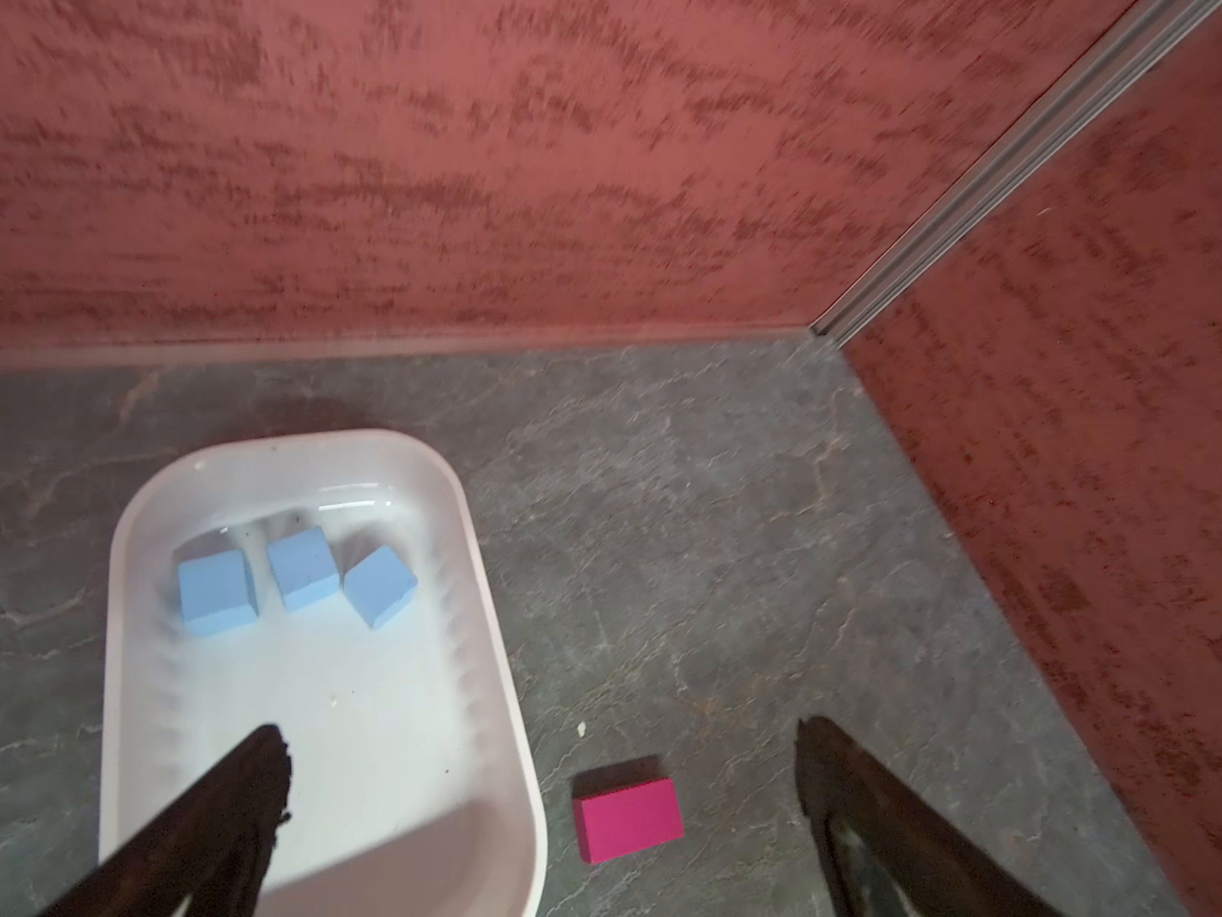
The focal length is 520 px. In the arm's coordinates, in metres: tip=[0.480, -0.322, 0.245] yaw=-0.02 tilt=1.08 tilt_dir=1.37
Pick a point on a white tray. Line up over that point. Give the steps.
White tray: at (324, 440)
Spot straight below the gripper: (408, 791)
Gap right in the picture ≈ -0.074 m
Gap up in the picture ≈ 0.154 m
Picture right, in the arm's axes = (cos(yaw), sin(yaw)) = (cos(-0.02), sin(-0.02)) = (1.000, -0.020)
Picture up, in the arm's axes = (-sin(yaw), cos(yaw)) = (0.020, 1.000)
Move = gap right × picture right + gap up × picture up = -0.074 × (1.000, -0.020) + 0.154 × (0.020, 1.000) = (-0.071, 0.155) m
Goal = tip + move = (0.480, -0.322) + (-0.071, 0.155) = (0.409, -0.167) m
Distance to move = √((-0.071)² + 0.155²) = 0.170 m
Lined up before the move (within 0.02 m)? 0.170 ≥ 0.02, so no
